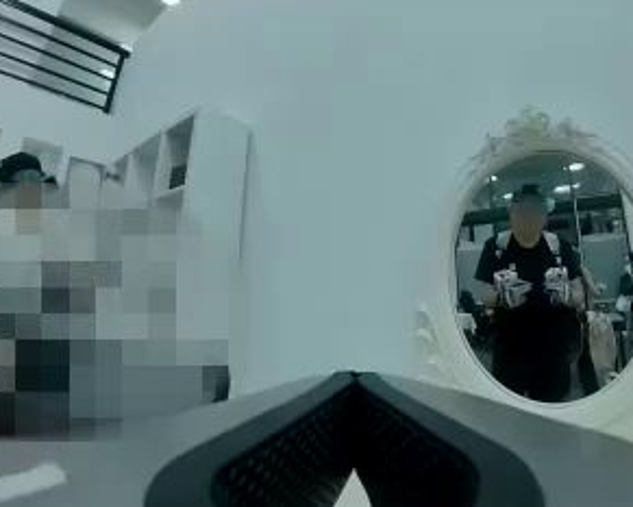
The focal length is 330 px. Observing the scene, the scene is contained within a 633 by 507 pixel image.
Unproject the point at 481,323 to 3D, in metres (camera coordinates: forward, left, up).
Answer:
(0.704, -0.379, -0.170)

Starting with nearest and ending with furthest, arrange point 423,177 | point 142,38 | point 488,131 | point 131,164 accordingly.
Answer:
point 488,131 < point 423,177 < point 131,164 < point 142,38

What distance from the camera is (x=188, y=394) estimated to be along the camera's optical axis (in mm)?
115

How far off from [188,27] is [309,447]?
2.626 metres

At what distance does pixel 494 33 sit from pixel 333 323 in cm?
94.0

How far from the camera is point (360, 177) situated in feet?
3.096

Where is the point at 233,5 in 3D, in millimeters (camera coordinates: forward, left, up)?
(1578, 515, 1397)

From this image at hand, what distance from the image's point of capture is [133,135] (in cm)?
221.6

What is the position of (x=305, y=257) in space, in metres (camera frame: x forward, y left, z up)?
(1.075, 0.036, -0.015)

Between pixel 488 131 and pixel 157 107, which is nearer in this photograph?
pixel 488 131

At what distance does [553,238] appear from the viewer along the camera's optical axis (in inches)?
23.81

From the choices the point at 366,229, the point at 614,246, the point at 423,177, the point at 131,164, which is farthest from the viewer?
the point at 131,164

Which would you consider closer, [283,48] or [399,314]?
[399,314]

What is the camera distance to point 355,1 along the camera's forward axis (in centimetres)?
99.9

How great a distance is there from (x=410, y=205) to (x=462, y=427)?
2.641 ft

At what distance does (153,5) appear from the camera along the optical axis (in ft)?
11.451

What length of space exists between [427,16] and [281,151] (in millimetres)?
681

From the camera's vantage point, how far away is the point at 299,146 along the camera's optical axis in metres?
1.123

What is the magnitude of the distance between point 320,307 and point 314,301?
3.3 centimetres

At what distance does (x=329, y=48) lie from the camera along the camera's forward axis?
1.061m

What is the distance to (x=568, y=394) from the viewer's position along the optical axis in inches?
22.33

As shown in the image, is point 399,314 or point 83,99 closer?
point 399,314

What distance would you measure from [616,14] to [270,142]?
1.181 m
